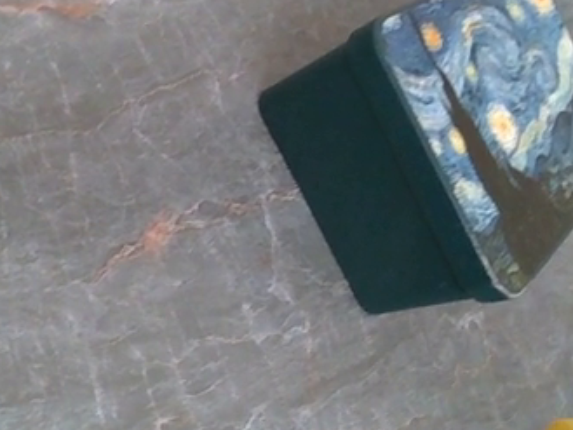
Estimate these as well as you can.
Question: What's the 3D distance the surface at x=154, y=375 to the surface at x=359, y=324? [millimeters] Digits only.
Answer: 119

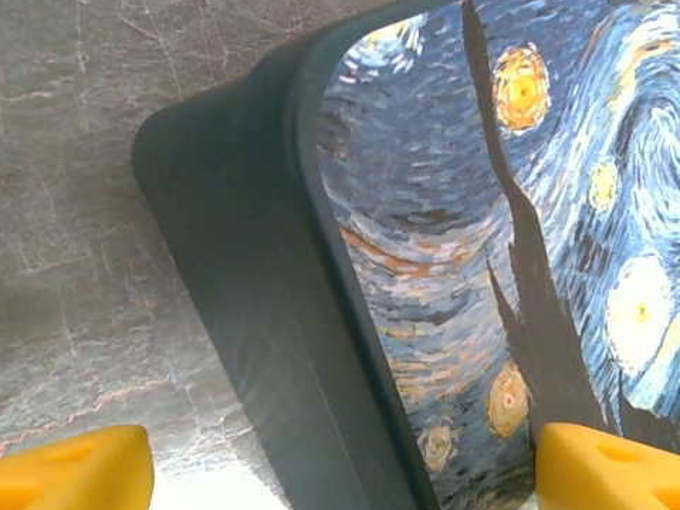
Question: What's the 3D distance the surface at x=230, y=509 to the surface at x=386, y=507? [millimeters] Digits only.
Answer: 73

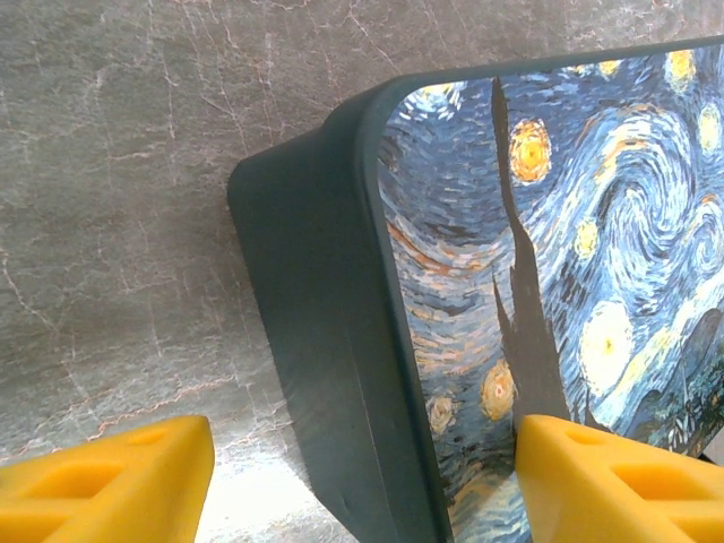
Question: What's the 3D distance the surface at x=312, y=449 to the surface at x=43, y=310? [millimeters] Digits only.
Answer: 82

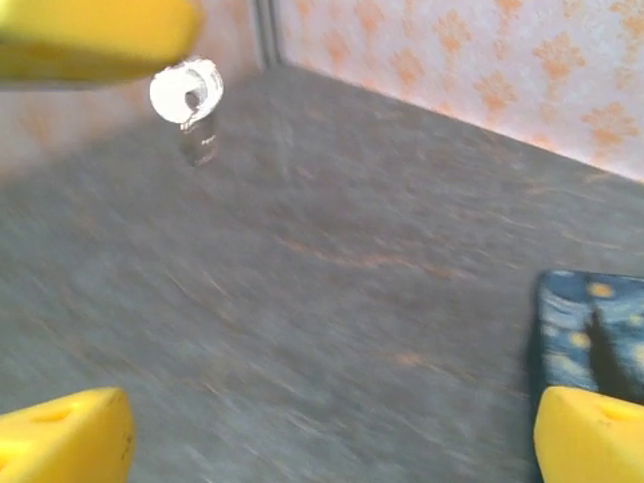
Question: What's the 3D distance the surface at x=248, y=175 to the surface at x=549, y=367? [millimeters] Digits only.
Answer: 409

